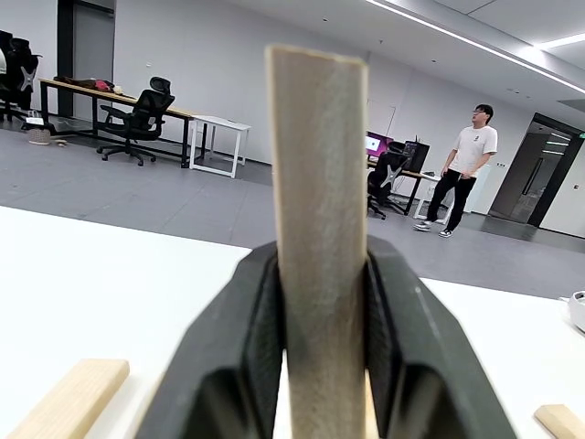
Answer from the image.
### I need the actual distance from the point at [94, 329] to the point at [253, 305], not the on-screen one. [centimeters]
32

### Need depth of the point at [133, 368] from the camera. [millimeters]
262

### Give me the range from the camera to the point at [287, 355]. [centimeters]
8

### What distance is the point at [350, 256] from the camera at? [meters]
0.07

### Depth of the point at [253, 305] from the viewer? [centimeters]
6

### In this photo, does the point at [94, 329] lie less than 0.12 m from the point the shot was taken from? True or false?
false

